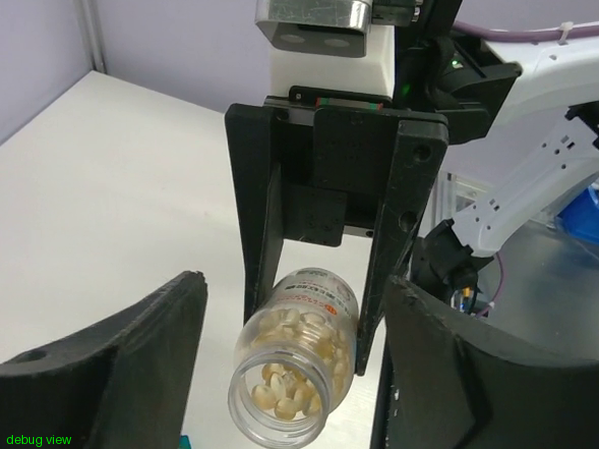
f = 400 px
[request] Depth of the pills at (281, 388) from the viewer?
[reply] ~14.2 centimeters
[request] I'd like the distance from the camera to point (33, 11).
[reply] ~67.6 centimeters
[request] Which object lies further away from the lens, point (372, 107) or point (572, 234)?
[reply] point (572, 234)
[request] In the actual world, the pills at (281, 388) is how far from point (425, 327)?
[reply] ~6.7 centimeters
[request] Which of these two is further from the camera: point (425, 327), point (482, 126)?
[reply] point (482, 126)
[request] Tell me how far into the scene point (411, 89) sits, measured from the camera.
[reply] ~26.9 centimeters
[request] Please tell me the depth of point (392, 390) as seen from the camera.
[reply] ~54.5 centimeters
